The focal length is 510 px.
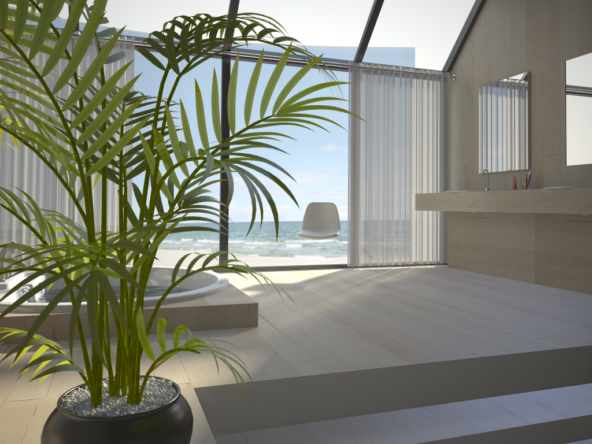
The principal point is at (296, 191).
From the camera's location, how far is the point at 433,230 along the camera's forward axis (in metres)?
5.49

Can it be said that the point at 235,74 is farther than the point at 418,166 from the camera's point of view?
No

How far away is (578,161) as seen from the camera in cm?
407

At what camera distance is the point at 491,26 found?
16.6 feet

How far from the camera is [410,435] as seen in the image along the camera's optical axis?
71.1 inches

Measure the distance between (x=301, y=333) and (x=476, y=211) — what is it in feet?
9.22

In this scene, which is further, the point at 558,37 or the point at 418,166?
the point at 418,166

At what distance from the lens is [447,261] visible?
5.42 m

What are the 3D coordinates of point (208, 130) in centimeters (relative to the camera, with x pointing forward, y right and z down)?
(1507, -258, -179)

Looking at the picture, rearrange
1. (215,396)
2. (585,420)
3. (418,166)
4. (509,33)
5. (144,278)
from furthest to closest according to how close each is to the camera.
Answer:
(418,166)
(509,33)
(585,420)
(215,396)
(144,278)

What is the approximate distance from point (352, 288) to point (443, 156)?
7.42 feet

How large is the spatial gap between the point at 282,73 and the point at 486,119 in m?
11.1

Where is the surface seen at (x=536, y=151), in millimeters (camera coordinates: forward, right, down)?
(4476, 2101, -351)

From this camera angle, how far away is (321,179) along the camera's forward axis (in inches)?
612

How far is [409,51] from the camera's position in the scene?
15702 millimetres

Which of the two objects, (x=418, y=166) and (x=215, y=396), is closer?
(x=215, y=396)

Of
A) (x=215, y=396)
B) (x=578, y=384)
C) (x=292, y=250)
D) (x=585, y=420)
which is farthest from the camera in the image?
(x=292, y=250)

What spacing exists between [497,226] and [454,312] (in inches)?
75.0

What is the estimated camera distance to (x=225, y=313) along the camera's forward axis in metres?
2.63

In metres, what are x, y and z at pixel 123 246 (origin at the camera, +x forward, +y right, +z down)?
(0.79, -0.27, 0.08)

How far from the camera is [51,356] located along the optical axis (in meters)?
0.98

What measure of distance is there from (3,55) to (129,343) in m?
4.03

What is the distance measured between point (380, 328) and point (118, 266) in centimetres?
212
